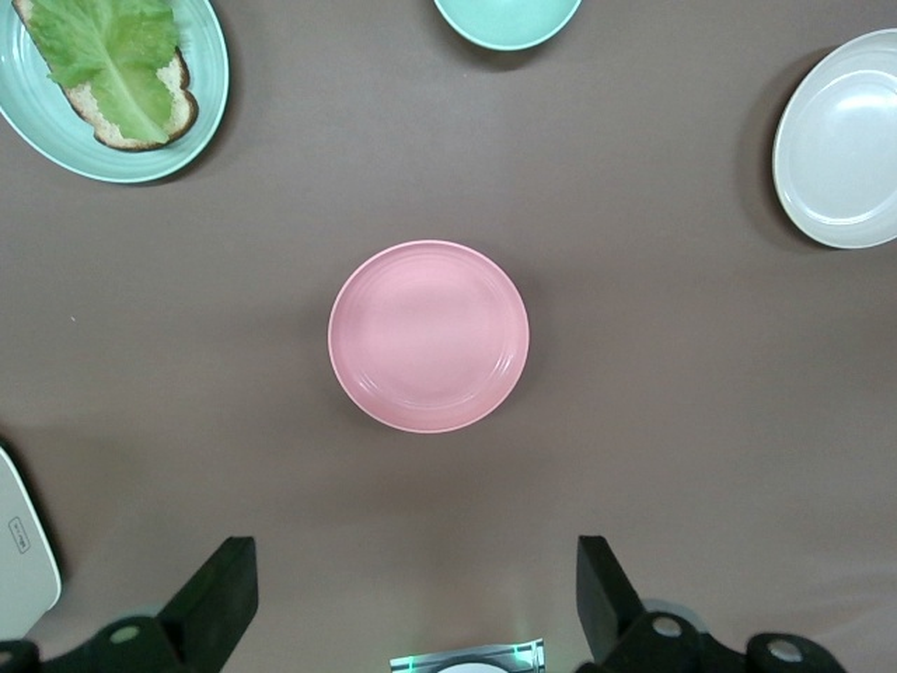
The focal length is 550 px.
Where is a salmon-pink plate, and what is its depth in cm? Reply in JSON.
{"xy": [429, 334], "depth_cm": 55.7}
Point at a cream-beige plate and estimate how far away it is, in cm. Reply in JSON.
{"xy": [847, 139], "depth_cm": 52.4}
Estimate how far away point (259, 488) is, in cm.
59.3
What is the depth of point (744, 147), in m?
0.53
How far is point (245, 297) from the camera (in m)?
0.53
